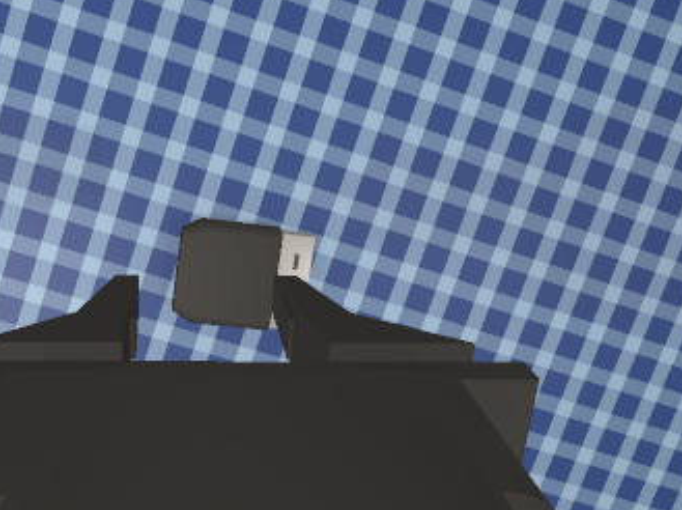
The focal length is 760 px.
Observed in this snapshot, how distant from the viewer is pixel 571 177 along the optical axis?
0.931ft

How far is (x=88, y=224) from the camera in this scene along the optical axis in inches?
9.45

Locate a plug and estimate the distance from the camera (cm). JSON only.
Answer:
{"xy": [235, 270], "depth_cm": 24.6}

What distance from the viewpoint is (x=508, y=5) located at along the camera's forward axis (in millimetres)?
266

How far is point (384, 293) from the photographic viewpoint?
27.3cm

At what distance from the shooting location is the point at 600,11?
27.5 cm
